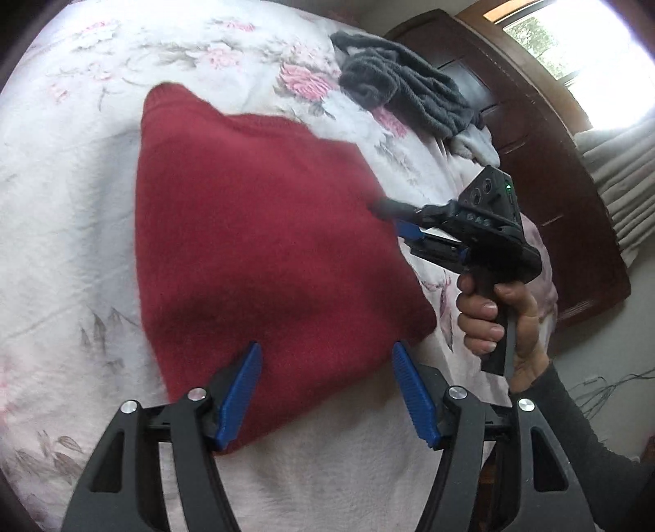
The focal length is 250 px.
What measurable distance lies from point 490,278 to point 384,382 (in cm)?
13.6

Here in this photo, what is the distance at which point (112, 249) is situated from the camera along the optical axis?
130 millimetres

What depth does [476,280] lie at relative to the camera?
19.9cm

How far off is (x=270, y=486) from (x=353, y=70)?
2.240ft

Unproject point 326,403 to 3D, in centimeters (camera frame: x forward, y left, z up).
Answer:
(18.0, 0.1, -9.7)

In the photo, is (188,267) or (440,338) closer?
(188,267)

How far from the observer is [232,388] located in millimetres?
83

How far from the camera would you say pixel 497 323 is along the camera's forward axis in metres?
0.184

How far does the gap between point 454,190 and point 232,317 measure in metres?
0.613

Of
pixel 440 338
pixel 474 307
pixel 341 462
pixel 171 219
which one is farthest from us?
pixel 440 338

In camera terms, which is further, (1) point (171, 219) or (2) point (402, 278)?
(2) point (402, 278)

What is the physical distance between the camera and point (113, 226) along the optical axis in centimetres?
13.4

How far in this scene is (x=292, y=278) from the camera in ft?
0.543

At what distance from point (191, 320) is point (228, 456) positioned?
0.092m

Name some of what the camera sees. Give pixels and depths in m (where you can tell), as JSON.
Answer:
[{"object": "dark wooden headboard", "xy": [532, 143]}, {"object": "grey fleecy garment", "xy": [405, 98], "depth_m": 0.485}, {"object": "dark red knitted garment", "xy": [254, 228]}, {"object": "white floral bedspread", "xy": [61, 204]}]

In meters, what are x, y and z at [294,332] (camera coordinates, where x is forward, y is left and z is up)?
(0.164, 0.022, -0.035)

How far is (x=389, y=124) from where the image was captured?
1.529 feet

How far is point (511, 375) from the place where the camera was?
0.527ft
